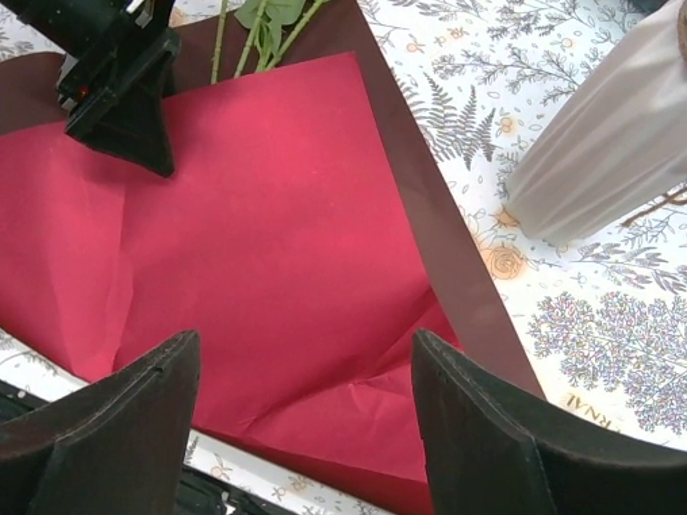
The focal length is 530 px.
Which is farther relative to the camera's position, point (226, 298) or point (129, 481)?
point (226, 298)

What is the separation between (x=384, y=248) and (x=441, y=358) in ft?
0.99

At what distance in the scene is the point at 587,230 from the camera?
0.39m

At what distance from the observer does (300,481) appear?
0.40m

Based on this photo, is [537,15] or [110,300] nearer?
[110,300]

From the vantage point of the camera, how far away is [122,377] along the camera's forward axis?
0.336 ft

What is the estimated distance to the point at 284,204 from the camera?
0.44 m

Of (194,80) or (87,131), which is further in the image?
(194,80)

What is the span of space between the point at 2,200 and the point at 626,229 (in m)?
0.51

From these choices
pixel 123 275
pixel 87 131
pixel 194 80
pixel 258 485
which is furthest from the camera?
pixel 194 80

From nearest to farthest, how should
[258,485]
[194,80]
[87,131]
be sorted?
[87,131] < [258,485] < [194,80]

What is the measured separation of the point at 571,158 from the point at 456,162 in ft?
0.45

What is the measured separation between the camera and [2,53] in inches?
18.81

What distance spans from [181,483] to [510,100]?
41.5cm

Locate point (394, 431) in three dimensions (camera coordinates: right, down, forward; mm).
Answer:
(33, 115, 348)

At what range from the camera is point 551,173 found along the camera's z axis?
35.7 cm

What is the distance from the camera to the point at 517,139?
0.46 meters

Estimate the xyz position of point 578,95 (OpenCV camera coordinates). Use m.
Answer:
(0.136, -0.094, 0.320)

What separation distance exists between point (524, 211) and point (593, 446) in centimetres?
36.6

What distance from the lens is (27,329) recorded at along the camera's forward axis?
15.71 inches

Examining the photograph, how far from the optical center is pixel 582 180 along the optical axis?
1.080 ft

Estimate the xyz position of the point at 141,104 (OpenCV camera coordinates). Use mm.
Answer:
(-136, -103, 352)

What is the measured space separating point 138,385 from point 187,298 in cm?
33.7
